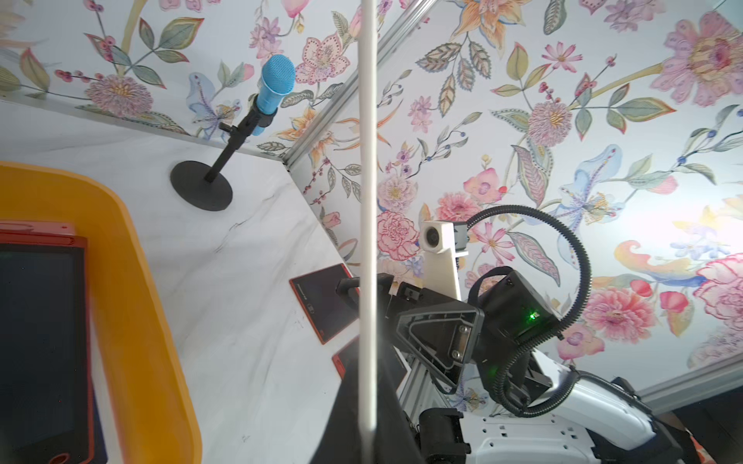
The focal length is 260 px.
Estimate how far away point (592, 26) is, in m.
0.584
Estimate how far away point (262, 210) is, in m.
0.622
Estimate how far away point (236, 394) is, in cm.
35.4
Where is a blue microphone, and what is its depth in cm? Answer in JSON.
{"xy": [277, 74], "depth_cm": 37.7}
